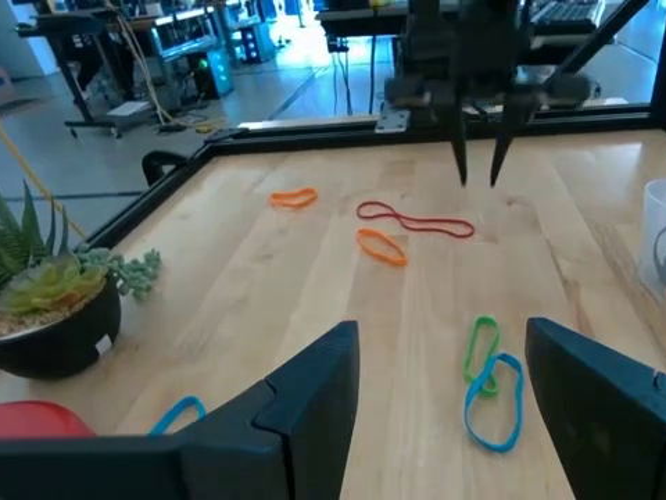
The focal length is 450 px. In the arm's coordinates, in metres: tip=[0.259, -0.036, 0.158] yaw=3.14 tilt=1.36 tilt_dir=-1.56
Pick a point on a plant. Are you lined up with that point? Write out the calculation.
Plant: pixel (57, 284)
Spot straight below the gripper: below the image
Error right in the image ≈ -0.263 m
Error up in the image ≈ 0.176 m
Image right, in the arm's axes = (cos(yaw), sin(yaw)) = (cos(3.14), sin(3.14)) = (-1.000, 0.002)
Image up, in the arm's axes = (-sin(yaw), cos(yaw)) = (-0.002, -1.000)
Move = error right × image right + error up × image up = -0.263 × (-1.000, 0.002) + 0.176 × (-0.002, -1.000) = (0.263, -0.177) m
Goal = tip + move = (0.259, -0.036) + (0.263, -0.177) = (0.522, -0.213) m
Distance to move = √(0.263² + (-0.177)²) = 0.317 m
Lined up (within 0.02 m)? 0.317 ≥ 0.02, so no
